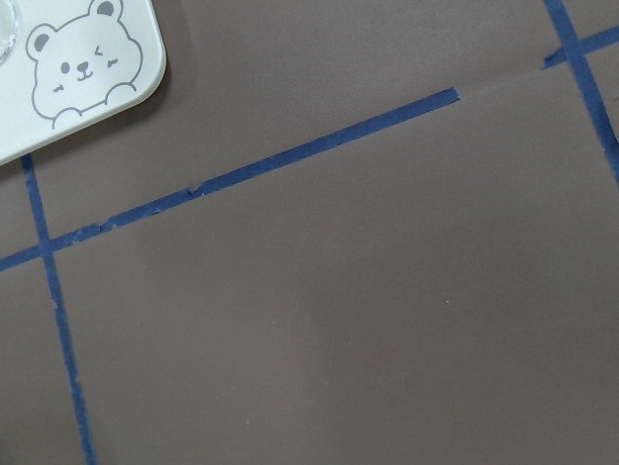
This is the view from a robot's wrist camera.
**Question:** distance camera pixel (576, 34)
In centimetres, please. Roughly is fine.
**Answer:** about 29 cm

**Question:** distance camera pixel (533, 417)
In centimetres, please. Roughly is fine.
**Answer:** about 28 cm

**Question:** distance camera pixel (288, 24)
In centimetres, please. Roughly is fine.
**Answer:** about 33 cm

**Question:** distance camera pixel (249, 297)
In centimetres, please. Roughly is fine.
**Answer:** about 32 cm

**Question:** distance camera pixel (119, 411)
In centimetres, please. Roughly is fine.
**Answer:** about 34 cm

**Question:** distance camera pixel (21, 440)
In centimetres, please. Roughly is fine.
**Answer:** about 36 cm

